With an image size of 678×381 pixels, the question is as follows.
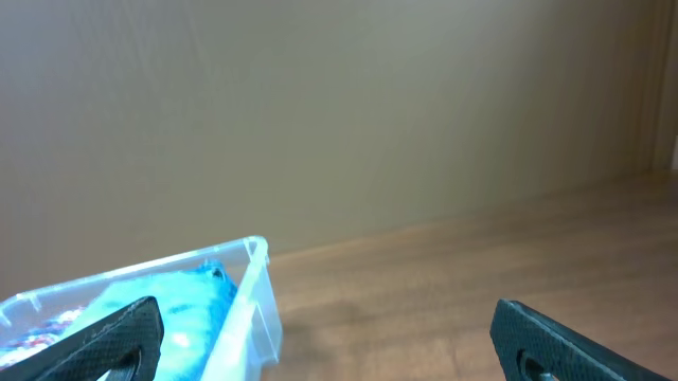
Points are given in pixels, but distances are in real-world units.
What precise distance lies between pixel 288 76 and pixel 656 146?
65.0 cm

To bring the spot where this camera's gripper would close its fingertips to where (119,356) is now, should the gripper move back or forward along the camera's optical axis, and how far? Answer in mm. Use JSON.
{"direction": "back", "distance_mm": 21}

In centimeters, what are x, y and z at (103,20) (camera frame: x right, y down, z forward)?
(-35.9, -26.0, 52.5)

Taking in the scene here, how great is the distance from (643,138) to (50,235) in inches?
44.15

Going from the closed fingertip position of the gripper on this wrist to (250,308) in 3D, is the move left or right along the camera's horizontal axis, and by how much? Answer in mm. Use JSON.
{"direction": "left", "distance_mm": 83}

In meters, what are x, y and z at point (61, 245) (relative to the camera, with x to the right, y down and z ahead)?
(-0.550, 0.112, 0.683)

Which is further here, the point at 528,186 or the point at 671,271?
the point at 528,186

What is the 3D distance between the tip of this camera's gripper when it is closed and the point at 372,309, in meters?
0.400

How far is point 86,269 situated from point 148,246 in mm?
154

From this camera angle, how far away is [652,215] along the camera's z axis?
505 mm

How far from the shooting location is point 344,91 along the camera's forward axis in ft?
1.859

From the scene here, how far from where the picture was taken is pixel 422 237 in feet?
2.013

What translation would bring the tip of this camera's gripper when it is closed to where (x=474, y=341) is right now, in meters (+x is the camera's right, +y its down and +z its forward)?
(0.153, 0.134, 0.283)

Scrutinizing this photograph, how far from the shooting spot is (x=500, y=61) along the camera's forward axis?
54.7 centimetres

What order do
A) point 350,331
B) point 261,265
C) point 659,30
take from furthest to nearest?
1. point 659,30
2. point 350,331
3. point 261,265

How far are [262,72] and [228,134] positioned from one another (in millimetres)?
123

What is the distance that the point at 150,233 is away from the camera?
2.207ft

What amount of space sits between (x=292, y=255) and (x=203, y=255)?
0.788ft

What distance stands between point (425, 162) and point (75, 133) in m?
0.617

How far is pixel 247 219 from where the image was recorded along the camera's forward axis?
65.9 cm

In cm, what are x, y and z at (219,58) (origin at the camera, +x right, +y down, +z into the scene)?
(-18.5, -20.9, 54.7)

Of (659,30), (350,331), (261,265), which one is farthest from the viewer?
(659,30)

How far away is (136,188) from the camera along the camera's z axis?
63.5 centimetres

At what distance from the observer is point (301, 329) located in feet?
1.544

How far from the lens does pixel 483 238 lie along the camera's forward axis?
560 millimetres

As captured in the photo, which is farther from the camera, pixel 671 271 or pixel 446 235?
pixel 446 235

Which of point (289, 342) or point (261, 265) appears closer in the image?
point (261, 265)
